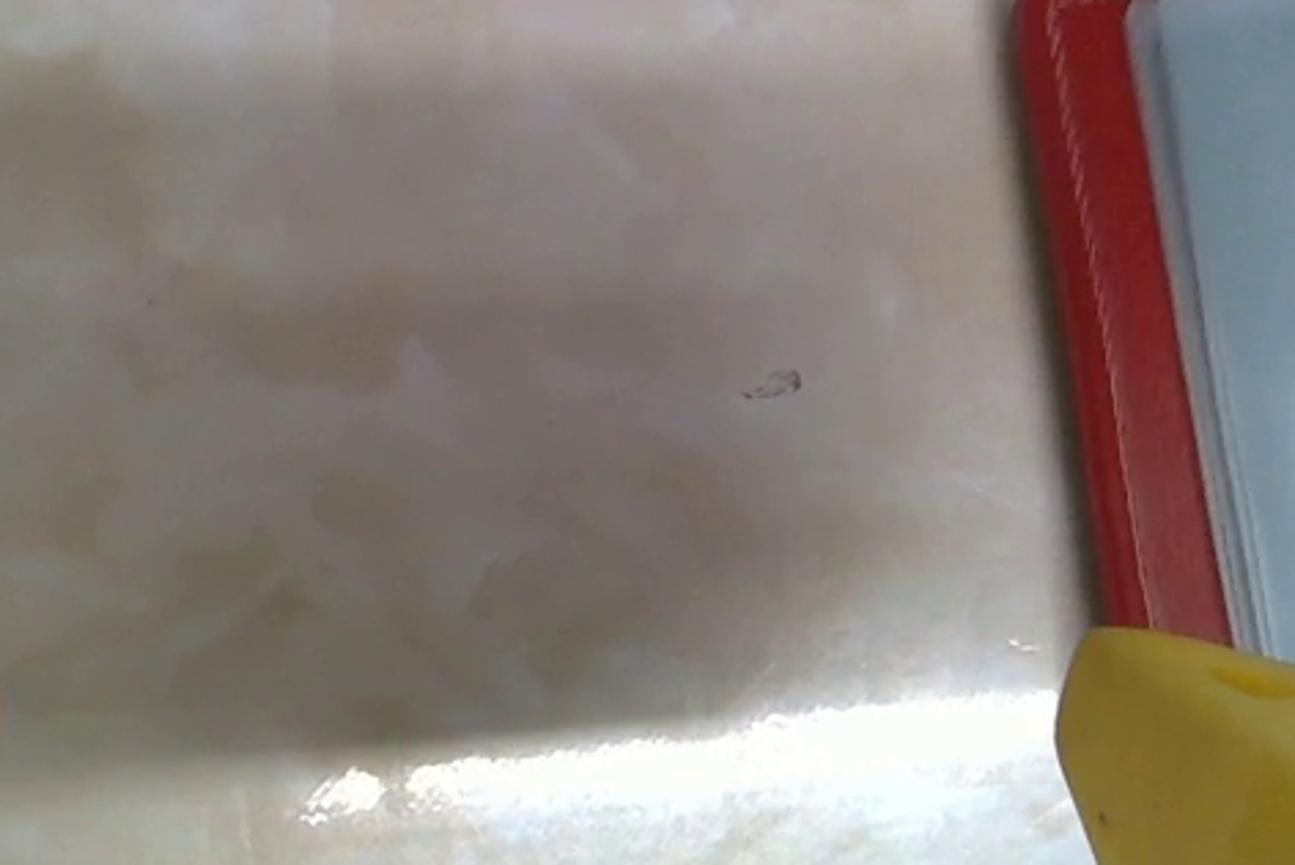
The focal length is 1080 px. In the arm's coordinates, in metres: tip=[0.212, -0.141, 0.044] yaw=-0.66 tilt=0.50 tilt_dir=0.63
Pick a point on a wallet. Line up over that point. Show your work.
Wallet: at (1222, 94)
Spot straight below the gripper: (481, 576)
Gap right in the picture ≈ 0.095 m
Gap up in the picture ≈ 0.060 m
Picture right, in the arm's axes = (cos(yaw), sin(yaw)) = (cos(-0.66), sin(-0.66)) = (0.790, -0.613)
Picture up, in the arm's axes = (-sin(yaw), cos(yaw)) = (0.613, 0.790)
Move = gap right × picture right + gap up × picture up = 0.095 × (0.790, -0.613) + 0.060 × (0.613, 0.790) = (0.112, -0.011) m
New position = tip + move = (0.212, -0.141) + (0.112, -0.011) = (0.324, -0.152) m
Length of the move = √(0.112² + (-0.011)²) = 0.113 m
Lined up before the move (within 0.02 m)? 0.113 ≥ 0.02, so no
